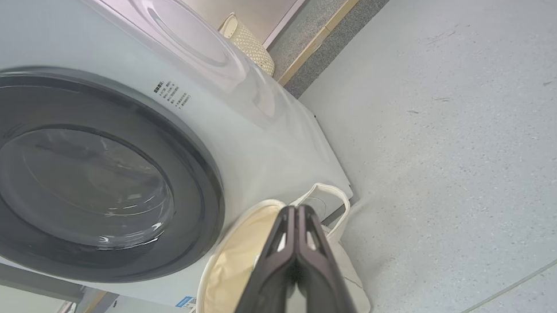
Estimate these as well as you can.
- How far does the spot at (323, 39) sit from the spot at (459, 304) in centimetres?
- Just about 95.8 centimetres.
- Locate the door and estimate the distance from the camera (centimetres). It may not be in the frame, in which case answer "missing".
- (195, 185), 51.3 centimetres
- Give a pixel on the woven bin, and its distance along the optical axis in centimetres. It may not be in the frame, in which case answer "missing".
- (250, 40), 110.7 centimetres
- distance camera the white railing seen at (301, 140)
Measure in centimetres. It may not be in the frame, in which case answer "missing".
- missing
- Depth of the spot at (398, 27) from the viewer in centimetres?
- Approximately 91.0 centimetres.
